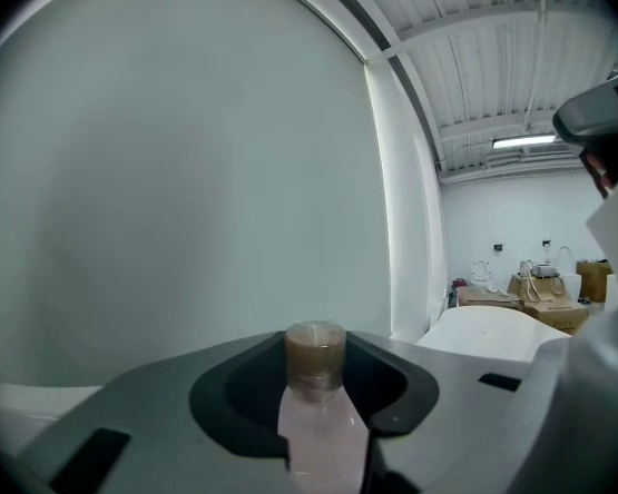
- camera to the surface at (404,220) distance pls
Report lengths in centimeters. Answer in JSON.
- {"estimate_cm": 81.9}
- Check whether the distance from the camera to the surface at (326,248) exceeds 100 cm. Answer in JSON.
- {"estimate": false}
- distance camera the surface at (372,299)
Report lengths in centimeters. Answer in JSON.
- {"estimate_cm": 69.7}
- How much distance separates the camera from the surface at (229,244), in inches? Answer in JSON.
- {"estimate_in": 11.1}
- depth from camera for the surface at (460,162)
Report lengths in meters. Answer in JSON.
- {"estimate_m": 2.731}
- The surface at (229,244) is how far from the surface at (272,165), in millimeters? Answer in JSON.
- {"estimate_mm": 198}
